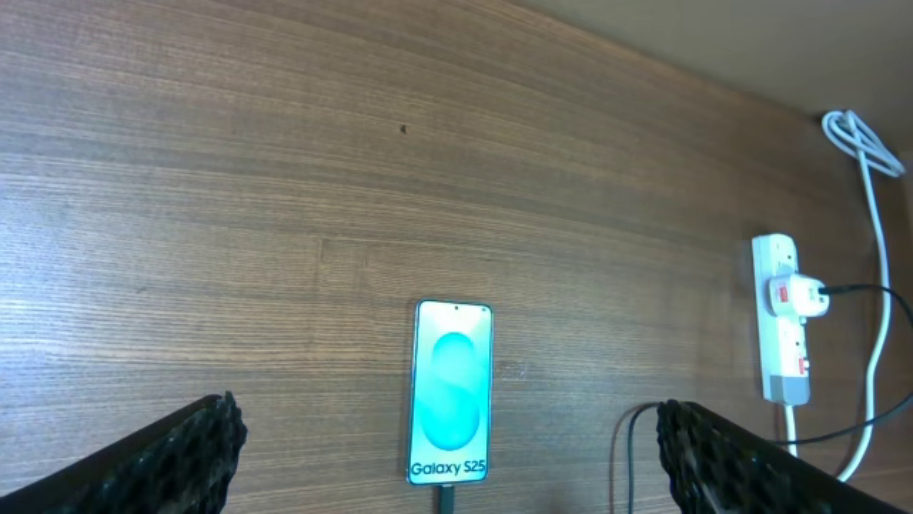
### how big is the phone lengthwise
5.6 inches

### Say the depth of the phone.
15.3 inches

